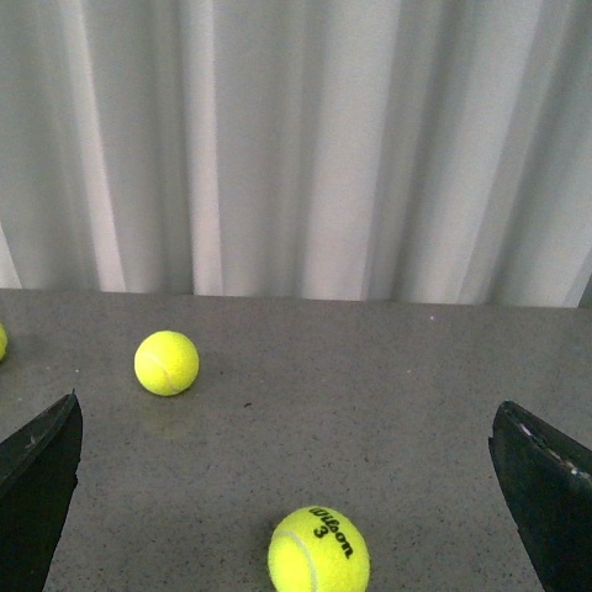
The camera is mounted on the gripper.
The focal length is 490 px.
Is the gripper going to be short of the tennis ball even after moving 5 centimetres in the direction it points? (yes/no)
yes
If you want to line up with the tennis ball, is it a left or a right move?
right
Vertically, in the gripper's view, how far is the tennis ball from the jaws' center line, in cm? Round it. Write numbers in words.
down by twenty-two centimetres
